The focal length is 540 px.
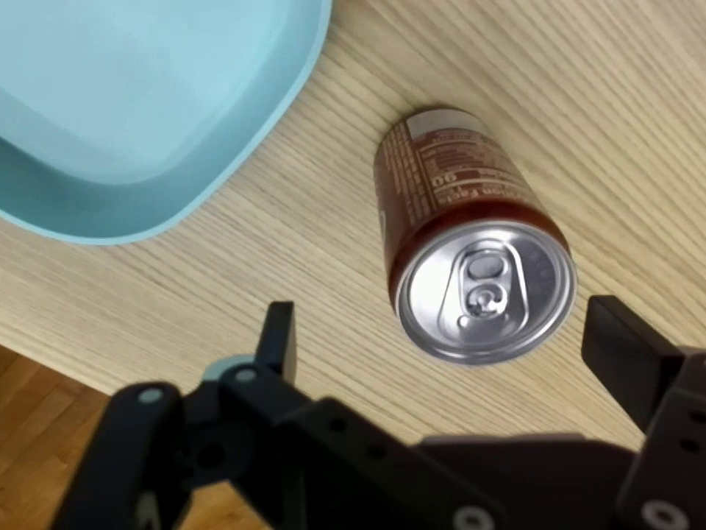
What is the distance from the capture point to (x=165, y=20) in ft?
0.686

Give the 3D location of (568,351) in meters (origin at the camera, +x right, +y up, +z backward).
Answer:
(0.121, -0.048, -0.305)

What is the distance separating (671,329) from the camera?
0.977 feet

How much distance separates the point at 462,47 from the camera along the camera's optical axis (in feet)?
0.716

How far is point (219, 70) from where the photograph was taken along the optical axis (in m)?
0.221

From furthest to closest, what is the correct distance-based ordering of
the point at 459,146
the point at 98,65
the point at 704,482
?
the point at 98,65
the point at 459,146
the point at 704,482

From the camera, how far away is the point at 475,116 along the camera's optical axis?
233 millimetres

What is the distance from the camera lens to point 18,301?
0.916 feet

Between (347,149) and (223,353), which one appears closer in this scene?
(347,149)

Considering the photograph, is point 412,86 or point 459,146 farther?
point 412,86

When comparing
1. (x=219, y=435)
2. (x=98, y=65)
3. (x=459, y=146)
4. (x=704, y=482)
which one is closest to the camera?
(x=704, y=482)

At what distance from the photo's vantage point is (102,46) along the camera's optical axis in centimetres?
21.3

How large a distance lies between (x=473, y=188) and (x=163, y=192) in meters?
0.142

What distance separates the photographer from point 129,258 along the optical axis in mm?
266

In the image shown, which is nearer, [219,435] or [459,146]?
[219,435]

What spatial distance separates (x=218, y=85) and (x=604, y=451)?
195 mm

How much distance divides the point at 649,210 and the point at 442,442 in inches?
8.22

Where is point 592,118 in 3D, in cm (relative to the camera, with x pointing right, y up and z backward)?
(10.2, 6.3, -23.4)

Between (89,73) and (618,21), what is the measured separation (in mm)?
212

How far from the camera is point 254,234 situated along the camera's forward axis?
26.1 cm

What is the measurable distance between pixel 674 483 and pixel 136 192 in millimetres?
226

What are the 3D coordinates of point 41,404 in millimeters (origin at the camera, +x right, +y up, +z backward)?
(-785, -352, -1340)

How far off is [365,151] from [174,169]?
0.283 feet
